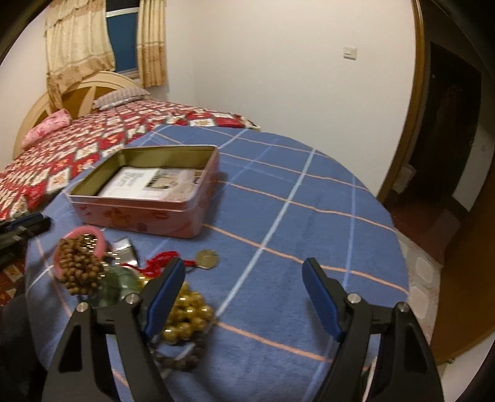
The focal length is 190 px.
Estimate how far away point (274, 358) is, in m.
0.103
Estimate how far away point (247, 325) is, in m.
0.129
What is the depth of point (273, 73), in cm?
125.9
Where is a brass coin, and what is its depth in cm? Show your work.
Position in the image: (207, 258)
Opposite edges: (194, 259), (219, 259)
Size in the image = 219 - 194 = 25 px
Real size ≈ 2.5 cm
Distance from the camera = focal length × real size / size in the image = 190 × 2.5 / 25 = 19.0 cm
